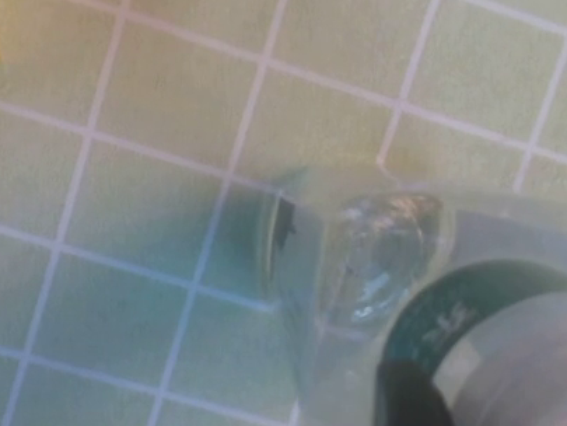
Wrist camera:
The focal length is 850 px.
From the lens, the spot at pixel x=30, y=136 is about 28.5 centimetres away.
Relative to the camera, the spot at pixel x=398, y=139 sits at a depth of 29.5 centimetres.
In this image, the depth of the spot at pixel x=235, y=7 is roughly 28.8 centimetres.
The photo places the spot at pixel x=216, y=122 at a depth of 29.0 centimetres.
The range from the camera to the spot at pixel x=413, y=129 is 29.5 centimetres.
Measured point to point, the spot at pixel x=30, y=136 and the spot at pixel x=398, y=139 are 12.4 centimetres apart.
